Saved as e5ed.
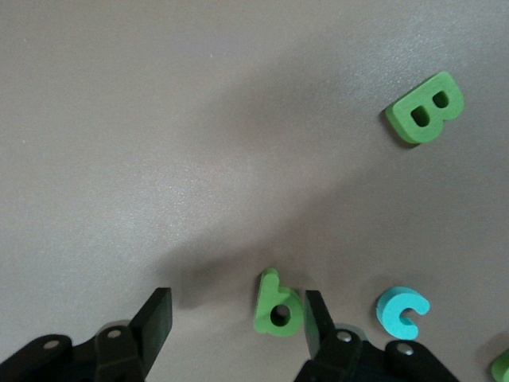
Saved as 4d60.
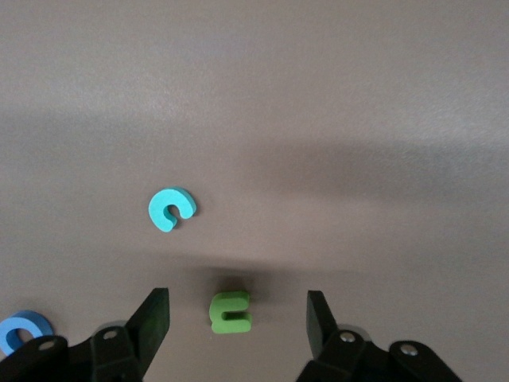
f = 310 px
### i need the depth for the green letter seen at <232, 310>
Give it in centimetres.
19.3

